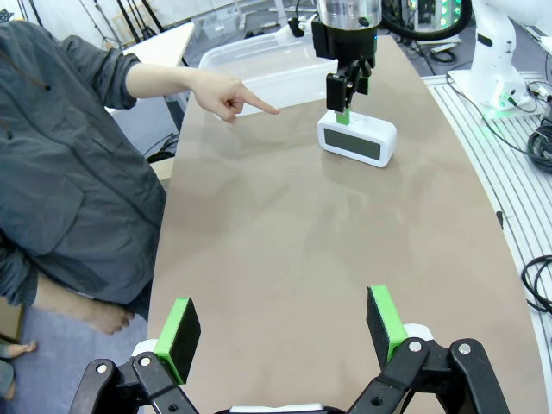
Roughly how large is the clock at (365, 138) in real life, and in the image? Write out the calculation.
True span ≈ 13.9 cm
Edges: (318, 123), (394, 148)
Span in the image = √((394 - 318)² + (148 - 123)²) = 80 px
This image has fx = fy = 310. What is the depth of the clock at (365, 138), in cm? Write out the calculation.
Depth = focal length · true span / span in the image = 310 · 13.9 / 80 = 53.9 cm
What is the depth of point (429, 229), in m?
0.454
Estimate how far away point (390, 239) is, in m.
0.462
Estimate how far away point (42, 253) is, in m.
0.421
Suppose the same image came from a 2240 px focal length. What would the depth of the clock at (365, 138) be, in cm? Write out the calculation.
Depth = focal length · true span / span in the image = 2240 · 13.9 / 80 = 389.2 cm
